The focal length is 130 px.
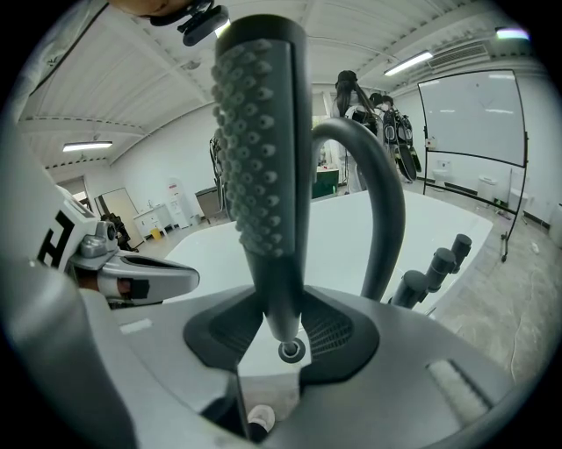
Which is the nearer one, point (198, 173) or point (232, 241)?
point (232, 241)

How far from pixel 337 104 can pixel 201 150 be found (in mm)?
2955

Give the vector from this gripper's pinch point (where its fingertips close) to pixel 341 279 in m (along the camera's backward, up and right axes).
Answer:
(-0.647, -0.299, 0.367)

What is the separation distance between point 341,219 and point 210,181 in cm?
305.0

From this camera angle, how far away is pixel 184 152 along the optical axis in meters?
2.48

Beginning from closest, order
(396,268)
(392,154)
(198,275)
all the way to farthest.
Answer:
(198,275) < (396,268) < (392,154)

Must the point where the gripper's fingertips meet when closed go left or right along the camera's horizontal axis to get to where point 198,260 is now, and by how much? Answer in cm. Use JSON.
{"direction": "left", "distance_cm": 49.3}

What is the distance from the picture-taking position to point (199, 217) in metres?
3.02

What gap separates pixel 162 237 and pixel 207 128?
2925 millimetres

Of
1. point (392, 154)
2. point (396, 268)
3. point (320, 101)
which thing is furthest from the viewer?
point (320, 101)

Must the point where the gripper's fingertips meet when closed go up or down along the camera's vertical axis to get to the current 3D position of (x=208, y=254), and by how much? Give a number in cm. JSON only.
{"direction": "down", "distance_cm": 14.0}

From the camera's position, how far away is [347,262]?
0.83m

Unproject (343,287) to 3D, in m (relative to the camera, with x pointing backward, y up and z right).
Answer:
(-0.702, -0.381, 0.357)

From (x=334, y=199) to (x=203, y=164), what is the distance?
310.2cm

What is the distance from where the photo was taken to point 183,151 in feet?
8.08

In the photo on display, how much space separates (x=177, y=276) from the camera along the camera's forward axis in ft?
0.36

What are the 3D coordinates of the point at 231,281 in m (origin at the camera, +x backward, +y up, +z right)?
(-0.732, -0.356, -0.313)

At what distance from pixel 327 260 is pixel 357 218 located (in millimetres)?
338

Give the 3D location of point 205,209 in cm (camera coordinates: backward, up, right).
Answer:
(-258.5, 29.4, -166.8)

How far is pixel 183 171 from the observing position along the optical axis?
262.8 centimetres

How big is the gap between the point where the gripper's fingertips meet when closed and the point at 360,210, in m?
0.86

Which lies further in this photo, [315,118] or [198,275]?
[315,118]

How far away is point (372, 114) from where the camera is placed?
716mm

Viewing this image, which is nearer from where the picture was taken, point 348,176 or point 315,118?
point 348,176

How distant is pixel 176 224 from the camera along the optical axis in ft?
10.17

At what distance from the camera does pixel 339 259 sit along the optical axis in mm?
836

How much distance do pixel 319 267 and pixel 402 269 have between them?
542 millimetres
